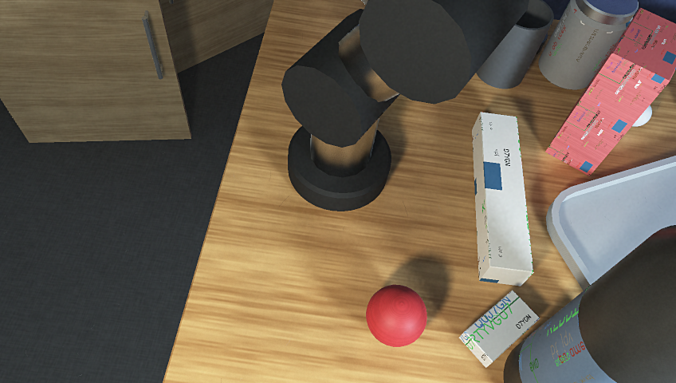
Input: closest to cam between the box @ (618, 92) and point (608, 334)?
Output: Point (608, 334)
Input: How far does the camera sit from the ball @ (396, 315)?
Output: 47.6 cm
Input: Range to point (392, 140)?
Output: 65.2 cm
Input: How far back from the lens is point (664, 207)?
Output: 62.7 cm
